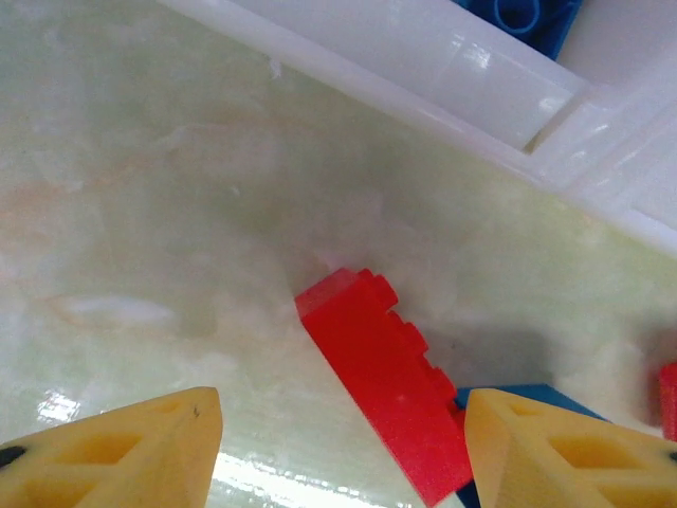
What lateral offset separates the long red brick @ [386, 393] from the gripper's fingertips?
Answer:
Right by 1.1 cm
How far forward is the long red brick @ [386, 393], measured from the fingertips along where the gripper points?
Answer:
~0.8 cm
